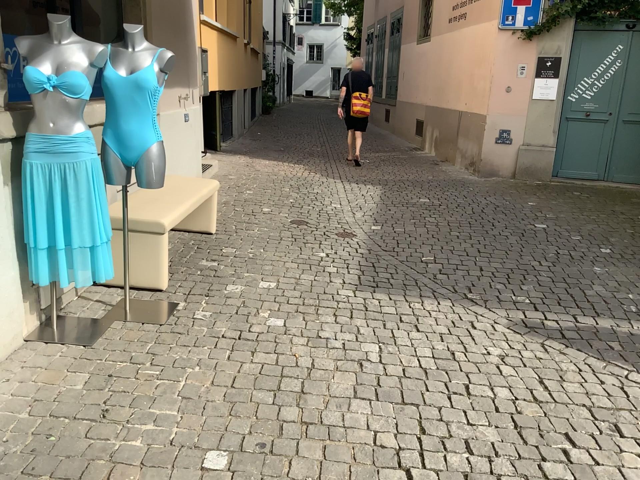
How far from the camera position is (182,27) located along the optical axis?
4512 mm

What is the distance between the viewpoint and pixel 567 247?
4.94m

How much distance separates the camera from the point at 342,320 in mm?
3252

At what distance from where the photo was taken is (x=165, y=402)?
90.2 inches

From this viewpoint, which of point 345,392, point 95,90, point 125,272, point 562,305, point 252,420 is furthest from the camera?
point 562,305

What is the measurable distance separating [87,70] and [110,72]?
6.9 inches

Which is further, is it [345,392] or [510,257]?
[510,257]

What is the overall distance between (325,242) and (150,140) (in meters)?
2.27

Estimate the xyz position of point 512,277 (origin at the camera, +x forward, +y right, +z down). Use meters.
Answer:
(4.16, 1.54, 0.29)

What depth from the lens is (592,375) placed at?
2.82 metres

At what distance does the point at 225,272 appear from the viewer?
3.84 m

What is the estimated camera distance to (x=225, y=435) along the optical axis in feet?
6.96

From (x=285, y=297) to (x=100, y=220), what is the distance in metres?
1.33

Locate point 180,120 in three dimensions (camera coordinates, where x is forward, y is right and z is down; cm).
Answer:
(489, -124, -110)

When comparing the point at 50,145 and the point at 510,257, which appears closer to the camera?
the point at 50,145

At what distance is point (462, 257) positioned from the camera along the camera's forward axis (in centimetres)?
457

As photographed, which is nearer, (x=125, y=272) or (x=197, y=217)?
(x=125, y=272)

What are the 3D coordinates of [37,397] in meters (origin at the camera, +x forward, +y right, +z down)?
(2.24, -1.17, 0.66)

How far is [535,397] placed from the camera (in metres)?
2.58

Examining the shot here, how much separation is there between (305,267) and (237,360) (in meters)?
1.52

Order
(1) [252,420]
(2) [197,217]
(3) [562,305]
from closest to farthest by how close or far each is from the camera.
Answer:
(1) [252,420] → (3) [562,305] → (2) [197,217]

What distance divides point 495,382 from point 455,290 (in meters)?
1.25

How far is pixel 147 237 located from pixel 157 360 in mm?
975
